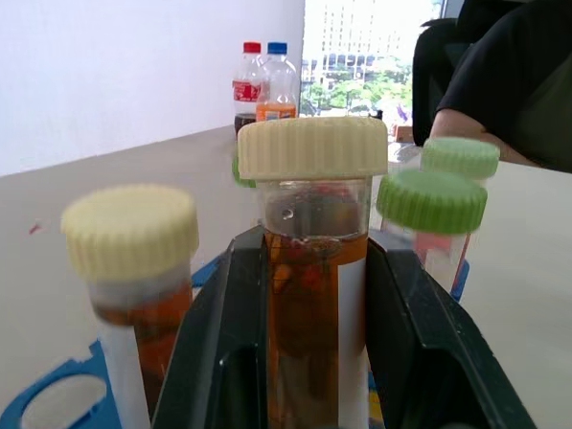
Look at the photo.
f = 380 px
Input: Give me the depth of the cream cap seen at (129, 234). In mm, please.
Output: approx. 91 millimetres
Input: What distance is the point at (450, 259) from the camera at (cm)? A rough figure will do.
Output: approx. 14 centimetres
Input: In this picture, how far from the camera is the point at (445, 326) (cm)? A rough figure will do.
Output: approx. 6 centimetres
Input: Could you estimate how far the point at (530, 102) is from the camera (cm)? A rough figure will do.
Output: approx. 80 centimetres
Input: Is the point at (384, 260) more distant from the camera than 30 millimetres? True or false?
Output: true
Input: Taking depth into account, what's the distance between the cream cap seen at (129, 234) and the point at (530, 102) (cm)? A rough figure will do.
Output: approx. 93 centimetres
